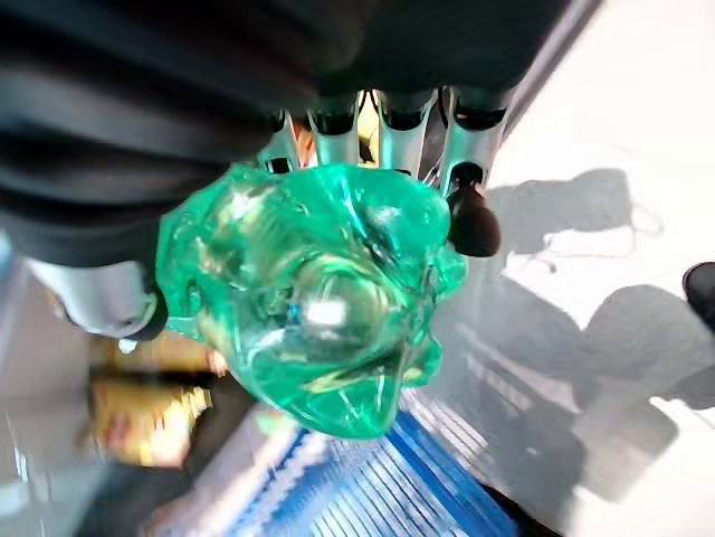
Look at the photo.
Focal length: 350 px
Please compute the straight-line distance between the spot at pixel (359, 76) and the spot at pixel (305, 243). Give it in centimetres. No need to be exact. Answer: 4
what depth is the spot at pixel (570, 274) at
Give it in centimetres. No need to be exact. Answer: 57
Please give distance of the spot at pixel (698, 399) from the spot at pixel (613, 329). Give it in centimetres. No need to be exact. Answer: 14
